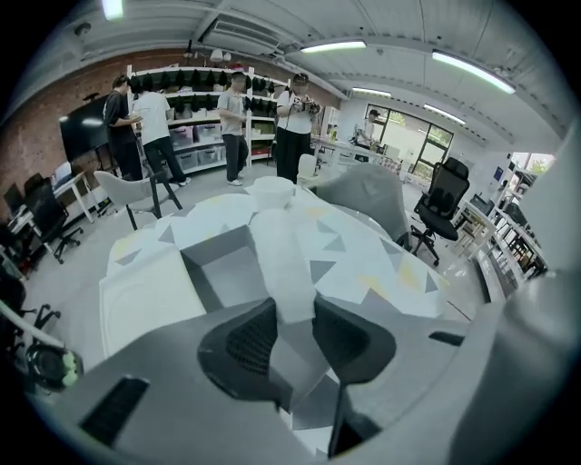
Estimate the camera's range to the box @ 219,273. Report lengths in centimeters. No need to be exact. Answer N/A if you can't see it.
22 cm
Which is the closer of the two, the surface at 199,153 or the surface at 236,239?
the surface at 236,239
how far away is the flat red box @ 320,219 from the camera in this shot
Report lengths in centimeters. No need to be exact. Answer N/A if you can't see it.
N/A
